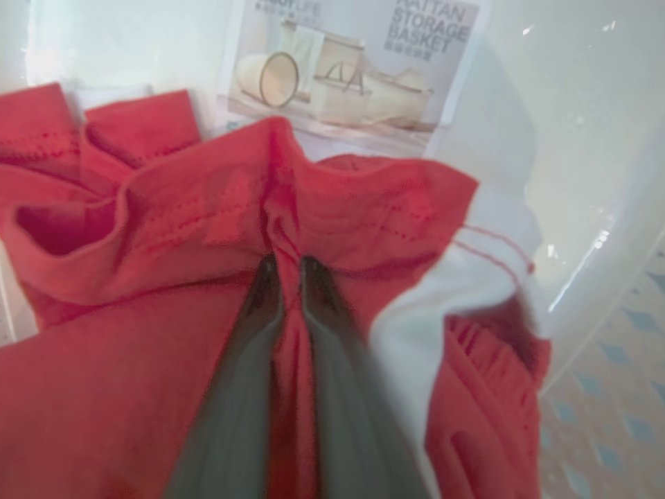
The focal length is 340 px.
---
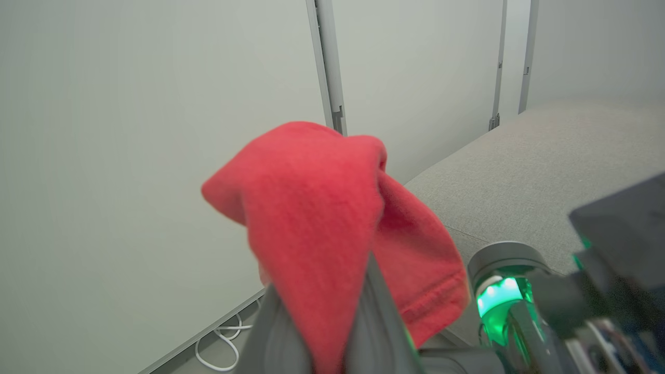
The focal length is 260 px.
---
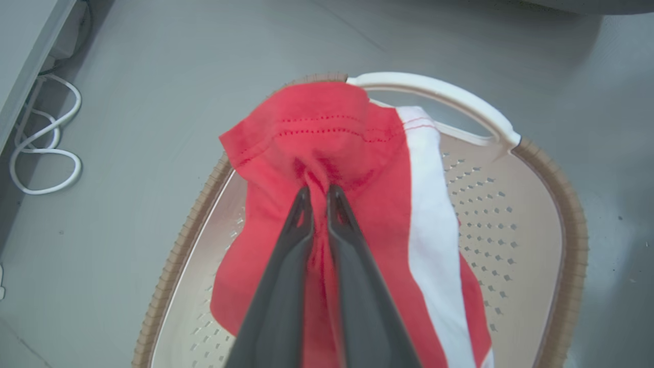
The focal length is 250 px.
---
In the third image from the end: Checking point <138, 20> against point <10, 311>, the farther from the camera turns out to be point <10, 311>.
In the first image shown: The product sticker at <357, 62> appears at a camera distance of 3.6 inches.
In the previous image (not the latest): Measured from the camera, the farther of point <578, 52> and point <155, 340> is point <578, 52>.
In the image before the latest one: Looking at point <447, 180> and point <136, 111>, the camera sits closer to point <136, 111>.
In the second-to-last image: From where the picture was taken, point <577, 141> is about 22.3 inches away.
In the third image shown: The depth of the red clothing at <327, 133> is 3.8 inches.
